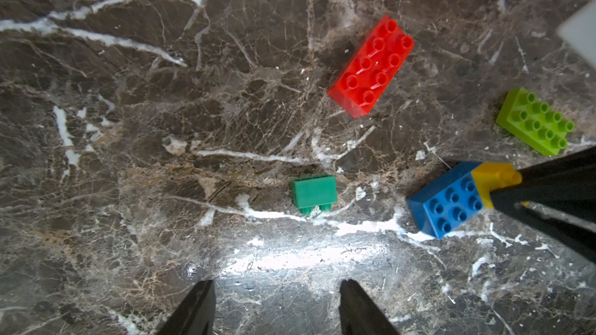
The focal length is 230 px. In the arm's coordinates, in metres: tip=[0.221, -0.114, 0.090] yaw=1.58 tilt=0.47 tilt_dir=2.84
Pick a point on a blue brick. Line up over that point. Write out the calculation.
Blue brick: at (447, 201)
Spot straight below the gripper: (260, 229)
Offset right in the picture ~ 0.146 m
Offset up in the picture ~ 0.020 m
Picture right, in the arm's axes = (cos(yaw), sin(yaw)) = (cos(1.58), sin(1.58)) = (-0.009, 1.000)
Picture up, in the arm's axes = (-sin(yaw), cos(yaw)) = (-1.000, -0.009)
Move = offset right * picture right + offset up * picture up = 0.146 * (-0.009, 1.000) + 0.020 * (-1.000, -0.009) = (-0.021, 0.146) m
Target = tip + move = (0.221, -0.114) + (-0.021, 0.146) = (0.200, 0.032) m
Distance to move = sqrt((-0.021)**2 + 0.146**2) = 0.148 m
Lined up before moving (within 0.02 m)? 0.148 >= 0.02, so no
